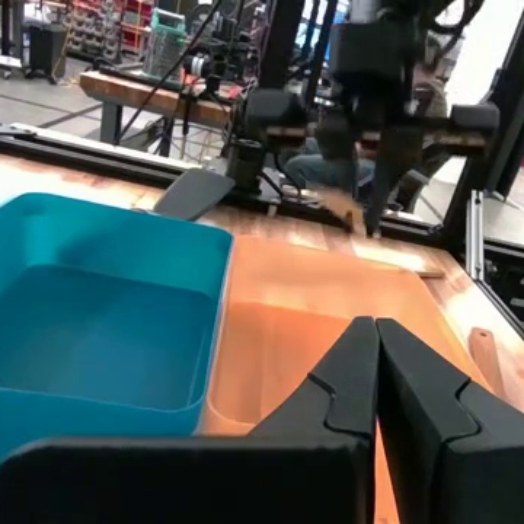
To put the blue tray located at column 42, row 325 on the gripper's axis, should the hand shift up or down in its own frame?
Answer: It's down.
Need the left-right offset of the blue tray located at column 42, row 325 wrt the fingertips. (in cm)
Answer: Probably 24.3 centimetres to the left.
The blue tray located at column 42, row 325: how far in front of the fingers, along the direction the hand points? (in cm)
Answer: That'd be 23.8 centimetres.
